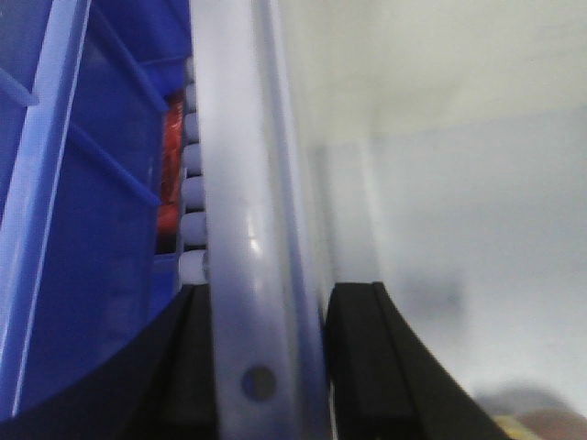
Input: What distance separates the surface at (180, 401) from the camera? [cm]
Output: The depth is 7.7 centimetres.
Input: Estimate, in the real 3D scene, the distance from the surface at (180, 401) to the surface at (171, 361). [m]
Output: Approximately 0.008 metres.
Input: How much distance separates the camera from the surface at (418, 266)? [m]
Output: Its depth is about 0.301 metres.
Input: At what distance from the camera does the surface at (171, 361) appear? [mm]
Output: The camera is 83 millimetres from the surface at (171, 361).
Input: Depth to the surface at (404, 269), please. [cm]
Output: Depth: 30.1 centimetres.
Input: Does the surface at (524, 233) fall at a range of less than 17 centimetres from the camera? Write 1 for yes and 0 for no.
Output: 0
